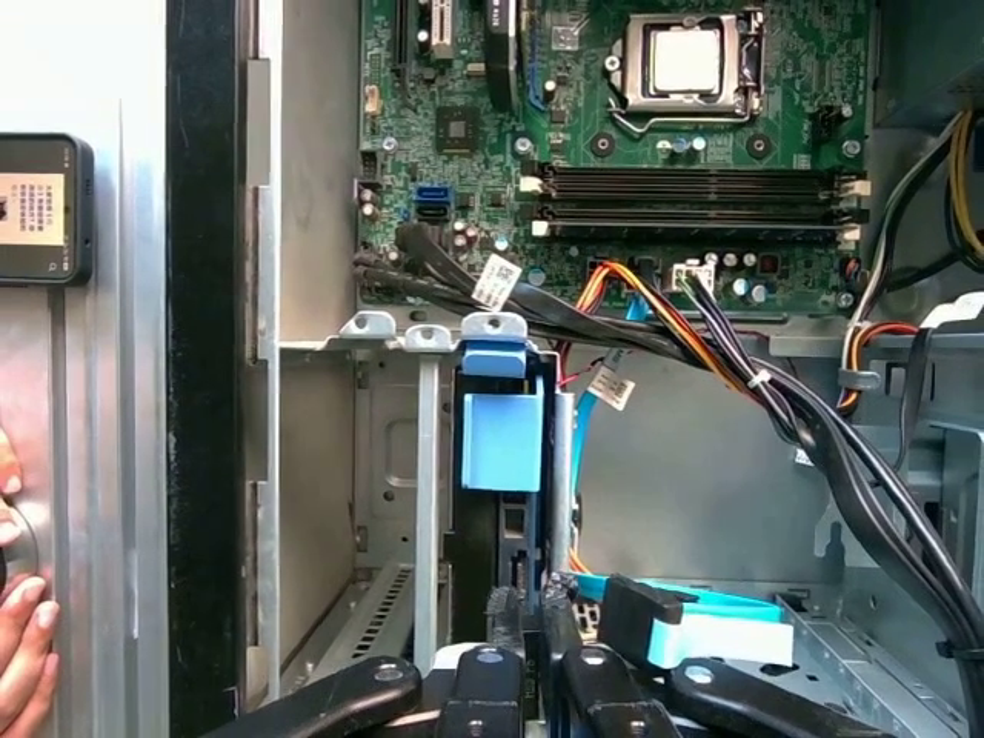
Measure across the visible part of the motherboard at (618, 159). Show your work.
Actual span ≈ 24.1 cm
Endpoints: (362, 159), (863, 159)
Span in the image = 863 - 362 = 501 px
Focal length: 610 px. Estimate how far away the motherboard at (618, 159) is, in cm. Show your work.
Distance = focal length * actual span / span in the image = 610 * 24.1 / 501 = 29.3 cm
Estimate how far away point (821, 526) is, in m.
0.26
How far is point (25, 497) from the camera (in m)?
0.34
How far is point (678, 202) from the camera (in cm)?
28.8
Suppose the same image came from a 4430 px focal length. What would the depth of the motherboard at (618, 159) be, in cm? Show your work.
Distance = focal length * actual span / span in the image = 4430 * 24.1 / 501 = 213.1 cm
